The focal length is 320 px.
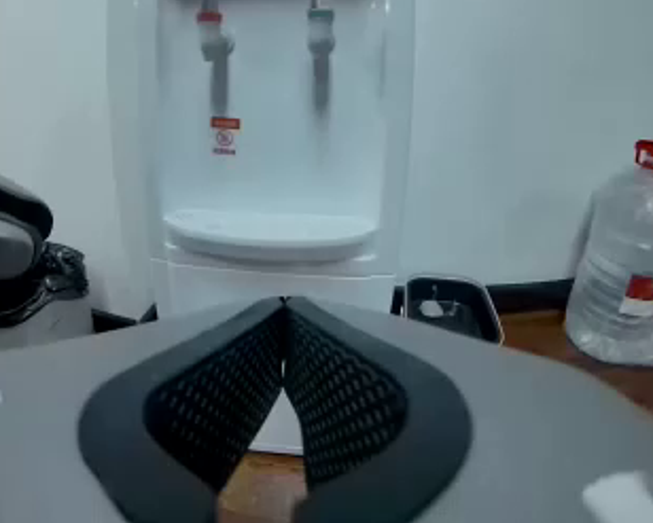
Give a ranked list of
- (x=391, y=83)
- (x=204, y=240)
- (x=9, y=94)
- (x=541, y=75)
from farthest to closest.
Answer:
(x=541, y=75) > (x=9, y=94) > (x=204, y=240) > (x=391, y=83)

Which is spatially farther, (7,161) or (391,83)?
(7,161)

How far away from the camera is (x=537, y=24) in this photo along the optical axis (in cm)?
51.4

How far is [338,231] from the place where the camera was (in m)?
0.334

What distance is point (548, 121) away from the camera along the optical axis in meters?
0.627

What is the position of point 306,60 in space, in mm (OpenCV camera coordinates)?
(-18, -199, 275)

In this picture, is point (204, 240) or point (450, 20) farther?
point (450, 20)

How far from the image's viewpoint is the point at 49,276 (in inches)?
19.42

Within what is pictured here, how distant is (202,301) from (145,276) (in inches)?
14.07

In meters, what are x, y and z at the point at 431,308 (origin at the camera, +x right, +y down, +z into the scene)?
(0.230, 0.109, 0.730)

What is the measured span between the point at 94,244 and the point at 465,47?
2.923ft

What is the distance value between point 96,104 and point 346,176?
48.1 cm

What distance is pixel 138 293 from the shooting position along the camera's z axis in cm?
64.5

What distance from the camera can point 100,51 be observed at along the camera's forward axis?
39.1 centimetres

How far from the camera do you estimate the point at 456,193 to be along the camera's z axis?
0.705 metres

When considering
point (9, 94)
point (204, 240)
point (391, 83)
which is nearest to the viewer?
point (391, 83)

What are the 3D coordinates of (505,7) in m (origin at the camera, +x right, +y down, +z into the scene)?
(0.412, -0.505, 0.496)

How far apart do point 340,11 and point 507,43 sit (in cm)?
52.6

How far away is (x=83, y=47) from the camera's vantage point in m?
0.385

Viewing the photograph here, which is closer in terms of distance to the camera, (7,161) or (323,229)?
(323,229)

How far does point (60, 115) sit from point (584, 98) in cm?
117.1

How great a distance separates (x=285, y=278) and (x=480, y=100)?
568 mm

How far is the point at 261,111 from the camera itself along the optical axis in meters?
0.301
